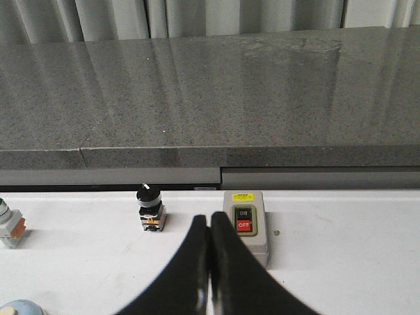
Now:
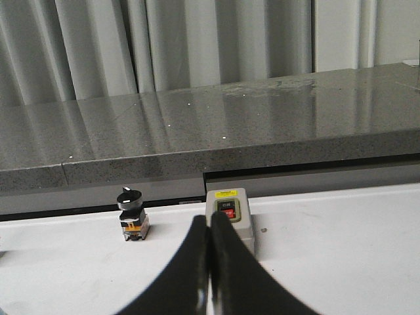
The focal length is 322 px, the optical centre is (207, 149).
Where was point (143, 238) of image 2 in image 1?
[161, 229]
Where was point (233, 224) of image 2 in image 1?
[249, 237]
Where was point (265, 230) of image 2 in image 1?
[278, 232]
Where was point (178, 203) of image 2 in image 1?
[193, 189]
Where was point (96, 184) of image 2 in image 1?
[114, 167]
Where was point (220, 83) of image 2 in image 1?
[238, 32]
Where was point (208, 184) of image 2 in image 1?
[224, 174]
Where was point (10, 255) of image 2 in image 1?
[35, 235]
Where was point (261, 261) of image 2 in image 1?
[271, 270]
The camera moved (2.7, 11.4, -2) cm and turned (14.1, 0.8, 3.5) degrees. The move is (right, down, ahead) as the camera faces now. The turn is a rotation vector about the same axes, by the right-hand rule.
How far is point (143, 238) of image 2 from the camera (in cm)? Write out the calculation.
In image 1: (161, 229)
Lens distortion: small
Without the rotation = (161, 229) rotated by (-14.1, -0.8, -3.5) degrees = (160, 324)
Disparity in y = 324 - 238 = 86 px
Pixels from centre = 324 - 149 = 175 px
Depth = (focal length × move down - pixels from centre × move ahead) / disparity = (322 × 11.4 - 175 × (-2)) / 86 = (3670.8 - (-350)) / 86 = 4020.8 / 86 = 46.8 cm
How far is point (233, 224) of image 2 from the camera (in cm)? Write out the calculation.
In image 1: (249, 237)
Lens distortion: small
Without the rotation = (249, 237) rotated by (-14.1, -0.8, -3.5) degrees = (257, 327)
Disparity in y = 327 - 224 = 103 px
Pixels from centre = 327 - 149 = 178 px
Depth = (focal length × move down - pixels from centre × move ahead) / disparity = (322 × 11.4 - 178 × (-2)) / 103 = (3670.8 - (-356)) / 103 = 4026.8 / 103 = 39.1 cm
